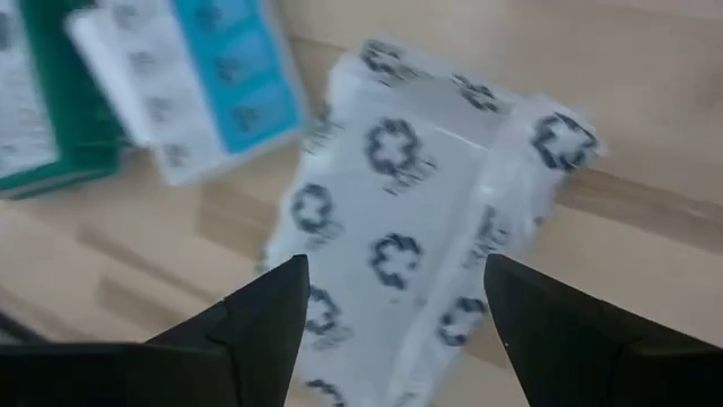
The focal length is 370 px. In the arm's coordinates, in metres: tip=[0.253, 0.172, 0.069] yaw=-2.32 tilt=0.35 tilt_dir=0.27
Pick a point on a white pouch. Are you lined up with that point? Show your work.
White pouch: at (441, 159)
Spot straight below the gripper: (419, 234)
Gap right in the image: about 0.007 m
Gap up in the image: about 0.029 m
Image right, in the arm's axes = (cos(yaw), sin(yaw)) = (cos(-2.32), sin(-2.32)) = (-0.681, -0.732)
Image up, in the arm's axes = (-sin(yaw), cos(yaw)) = (0.732, -0.681)
Move = gap right * image right + gap up * image up = 0.007 * (-0.681, -0.732) + 0.029 * (0.732, -0.681) = (0.016, -0.025) m
Goal = tip + move = (0.253, 0.172) + (0.016, -0.025) = (0.269, 0.147) m
Length of the move = sqrt(0.016^2 + (-0.025)^2) = 0.030 m
Lined up (within 0.02 m)? 0.030 >= 0.02, so no
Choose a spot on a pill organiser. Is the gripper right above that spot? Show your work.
Pill organiser: at (201, 52)
Spot straight below the gripper: (419, 234)
Gap right in the image: about -0.115 m
Gap up in the image: about 0.080 m
Image right, in the arm's axes = (cos(yaw), sin(yaw)) = (cos(-2.32), sin(-2.32)) = (-0.681, -0.732)
Image up, in the arm's axes = (-sin(yaw), cos(yaw)) = (0.732, -0.681)
Move = gap right * image right + gap up * image up = -0.115 * (-0.681, -0.732) + 0.080 * (0.732, -0.681) = (0.137, 0.030) m
Goal = tip + move = (0.253, 0.172) + (0.137, 0.030) = (0.390, 0.202) m
Length of the move = sqrt(0.137^2 + 0.030^2) = 0.140 m
Lined up (within 0.02 m)? 0.140 >= 0.02, so no
